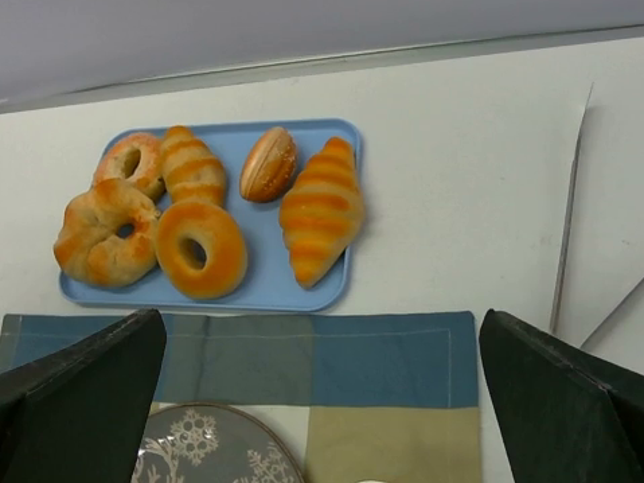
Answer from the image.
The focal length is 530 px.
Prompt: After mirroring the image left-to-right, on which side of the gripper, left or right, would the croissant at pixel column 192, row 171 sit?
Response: right

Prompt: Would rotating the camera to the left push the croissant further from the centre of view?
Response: no

